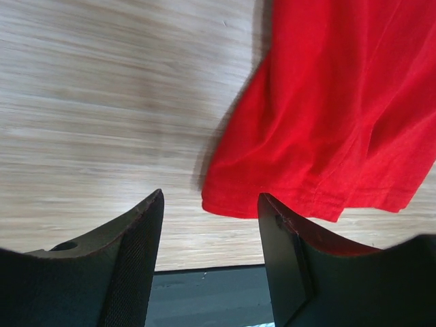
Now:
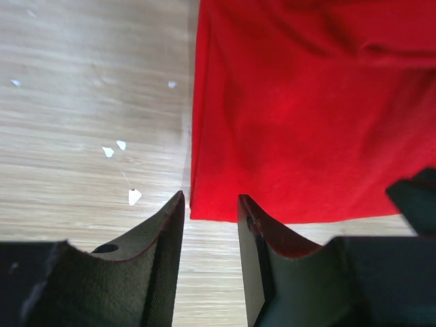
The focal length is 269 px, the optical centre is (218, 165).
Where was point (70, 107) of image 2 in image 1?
out of view
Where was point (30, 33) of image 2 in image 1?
out of view
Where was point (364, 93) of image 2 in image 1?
out of view
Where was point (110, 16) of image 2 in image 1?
out of view
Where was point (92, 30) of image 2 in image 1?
out of view
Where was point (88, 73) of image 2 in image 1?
out of view
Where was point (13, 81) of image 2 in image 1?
out of view
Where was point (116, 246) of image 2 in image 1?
on the gripper
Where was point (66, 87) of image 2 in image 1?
out of view
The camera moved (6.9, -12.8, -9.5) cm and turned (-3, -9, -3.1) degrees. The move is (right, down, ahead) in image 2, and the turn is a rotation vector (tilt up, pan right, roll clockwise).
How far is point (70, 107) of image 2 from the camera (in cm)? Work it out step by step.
Same point in image 1: out of view, so can't triangulate
Estimated depth ≈ 15.2 cm
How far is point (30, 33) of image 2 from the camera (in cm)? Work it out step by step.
Same point in image 1: out of view, so can't triangulate
Estimated depth ≈ 12.8 cm
